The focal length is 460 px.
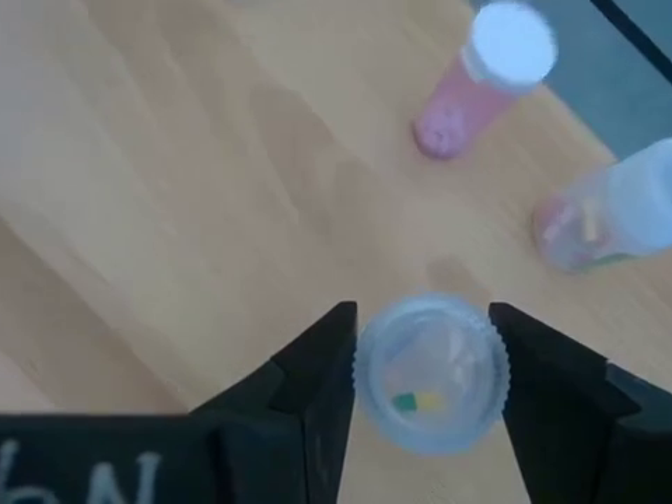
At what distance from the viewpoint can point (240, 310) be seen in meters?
0.164

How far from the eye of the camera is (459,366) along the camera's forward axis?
8.9cm

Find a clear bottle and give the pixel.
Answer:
[633, 203]

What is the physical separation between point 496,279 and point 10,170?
180 millimetres

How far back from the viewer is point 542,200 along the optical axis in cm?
18.9

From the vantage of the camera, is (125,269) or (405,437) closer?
(405,437)

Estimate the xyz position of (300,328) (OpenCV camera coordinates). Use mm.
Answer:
(-12, 27, 165)

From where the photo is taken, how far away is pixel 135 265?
0.532ft

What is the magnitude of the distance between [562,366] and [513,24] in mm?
114

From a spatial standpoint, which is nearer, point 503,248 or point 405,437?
point 405,437

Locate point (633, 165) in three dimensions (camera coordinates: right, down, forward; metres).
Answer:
(0.098, -0.029, 0.141)

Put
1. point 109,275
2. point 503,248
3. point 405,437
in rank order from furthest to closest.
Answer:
1. point 503,248
2. point 109,275
3. point 405,437

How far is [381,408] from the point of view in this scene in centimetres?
9.1

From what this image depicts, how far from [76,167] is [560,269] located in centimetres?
19.0

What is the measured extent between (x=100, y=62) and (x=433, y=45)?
13.4 centimetres

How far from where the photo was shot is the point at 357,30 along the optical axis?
19.5 cm

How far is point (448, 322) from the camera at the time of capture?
9.0cm

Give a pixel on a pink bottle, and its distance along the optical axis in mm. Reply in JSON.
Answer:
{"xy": [483, 77], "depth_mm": 133}

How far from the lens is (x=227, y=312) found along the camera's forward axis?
163 millimetres
